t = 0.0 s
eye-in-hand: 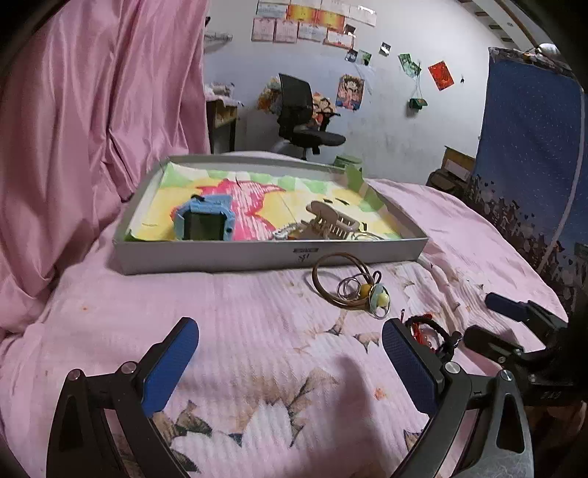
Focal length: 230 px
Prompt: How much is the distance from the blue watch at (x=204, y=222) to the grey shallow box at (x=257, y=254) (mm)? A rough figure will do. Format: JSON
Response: {"value_mm": 54}

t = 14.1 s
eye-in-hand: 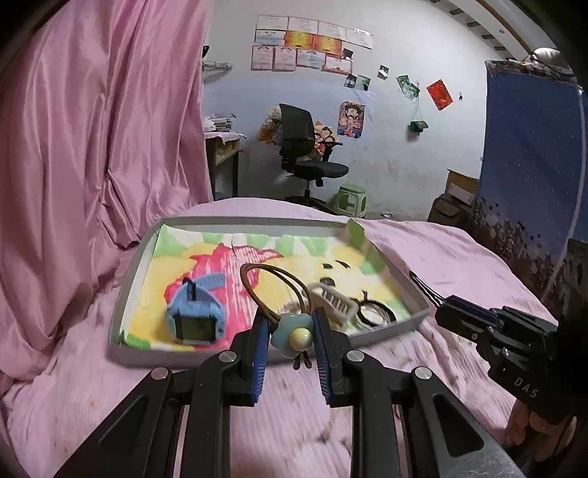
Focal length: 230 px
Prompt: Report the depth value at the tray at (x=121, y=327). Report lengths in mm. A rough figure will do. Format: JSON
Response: {"value_mm": 156}

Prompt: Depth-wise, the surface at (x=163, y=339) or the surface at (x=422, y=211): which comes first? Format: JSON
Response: {"value": "surface at (x=163, y=339)"}

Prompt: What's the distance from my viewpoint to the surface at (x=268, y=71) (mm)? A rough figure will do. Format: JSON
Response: {"value_mm": 1539}

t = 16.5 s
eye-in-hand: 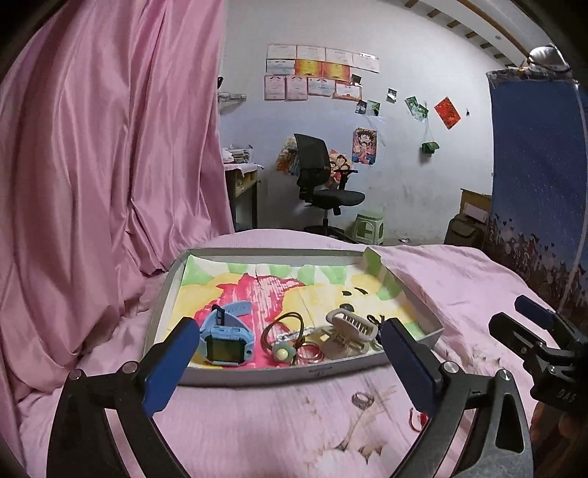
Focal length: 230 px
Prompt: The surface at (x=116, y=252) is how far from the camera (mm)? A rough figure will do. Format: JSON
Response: {"value_mm": 381}

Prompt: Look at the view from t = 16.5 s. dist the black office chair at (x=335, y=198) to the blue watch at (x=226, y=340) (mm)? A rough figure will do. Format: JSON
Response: {"value_mm": 1600}

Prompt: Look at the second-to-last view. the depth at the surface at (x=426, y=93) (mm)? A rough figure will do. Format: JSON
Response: {"value_mm": 1663}

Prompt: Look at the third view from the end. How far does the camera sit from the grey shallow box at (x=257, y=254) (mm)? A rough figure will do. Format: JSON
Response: {"value_mm": 182}

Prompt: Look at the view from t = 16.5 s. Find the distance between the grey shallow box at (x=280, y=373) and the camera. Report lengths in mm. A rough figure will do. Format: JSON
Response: {"value_mm": 180}

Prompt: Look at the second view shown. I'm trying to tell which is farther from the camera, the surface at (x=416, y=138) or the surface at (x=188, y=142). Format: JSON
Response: {"value": "surface at (x=416, y=138)"}

